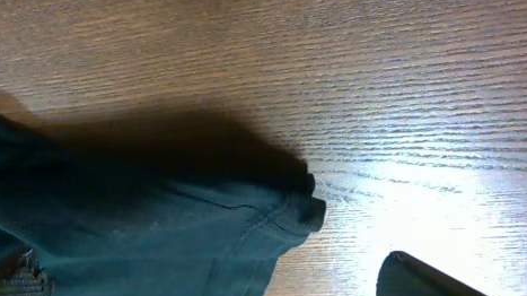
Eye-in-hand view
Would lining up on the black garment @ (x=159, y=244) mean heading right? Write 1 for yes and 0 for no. 0
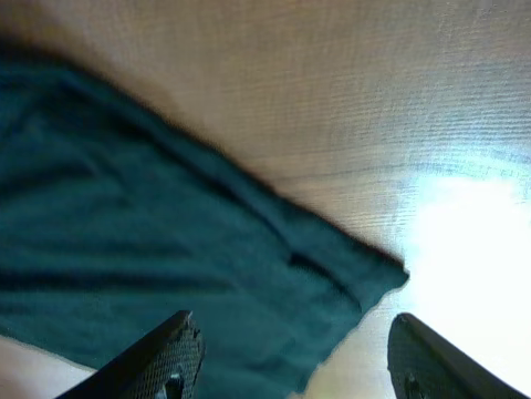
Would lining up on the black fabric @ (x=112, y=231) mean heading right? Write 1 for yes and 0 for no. 0
